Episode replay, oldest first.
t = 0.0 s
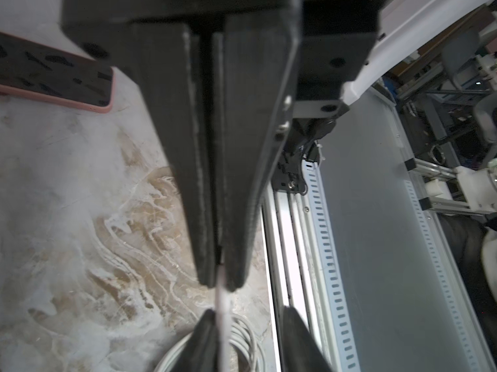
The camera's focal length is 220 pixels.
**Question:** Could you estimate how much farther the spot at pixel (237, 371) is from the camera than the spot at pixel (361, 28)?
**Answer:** ~7.3 in

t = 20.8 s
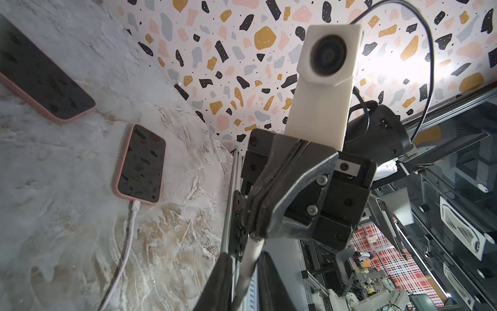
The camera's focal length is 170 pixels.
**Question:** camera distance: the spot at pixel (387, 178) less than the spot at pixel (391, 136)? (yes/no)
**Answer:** No

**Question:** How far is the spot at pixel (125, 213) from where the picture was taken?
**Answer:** ~10.6 in

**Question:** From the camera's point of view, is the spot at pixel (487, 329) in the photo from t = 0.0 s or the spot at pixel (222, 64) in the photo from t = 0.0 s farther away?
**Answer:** The spot at pixel (487, 329) in the photo from t = 0.0 s

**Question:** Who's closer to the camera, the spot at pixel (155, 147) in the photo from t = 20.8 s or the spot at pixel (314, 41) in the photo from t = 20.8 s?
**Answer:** The spot at pixel (314, 41) in the photo from t = 20.8 s

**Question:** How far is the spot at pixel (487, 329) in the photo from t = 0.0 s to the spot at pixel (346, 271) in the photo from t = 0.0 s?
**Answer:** ~24.3 in

